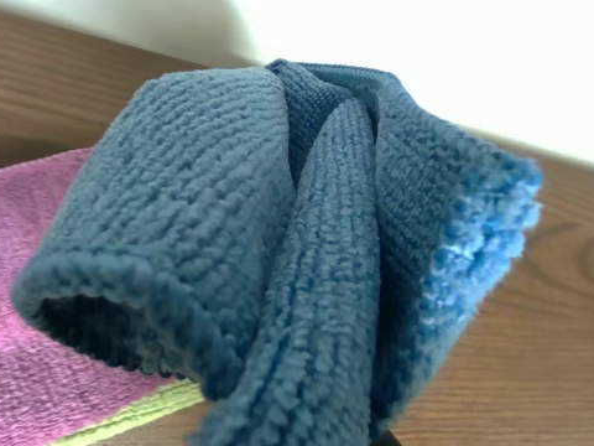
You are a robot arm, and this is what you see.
(1) depth from camera for pixel x=123, y=51
(in mm)
Solution: Around 269 mm
(2) What depth does the camera see pixel x=576, y=269 at, in mm?
Solution: Around 397 mm
(3) Along the viewing direction, how far away is pixel x=485, y=330, in mm?
Solution: Around 337 mm
